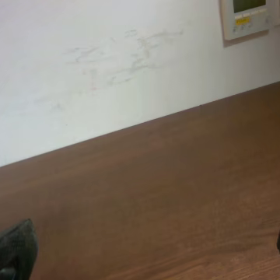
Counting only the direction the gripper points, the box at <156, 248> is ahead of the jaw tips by 0.149 metres.
